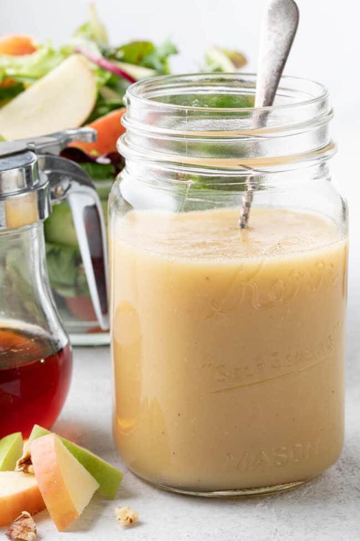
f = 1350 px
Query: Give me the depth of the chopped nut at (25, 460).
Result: 44.8 centimetres
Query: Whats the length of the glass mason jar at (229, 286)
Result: 13.6 centimetres
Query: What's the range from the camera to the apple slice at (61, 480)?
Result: 43.3 centimetres
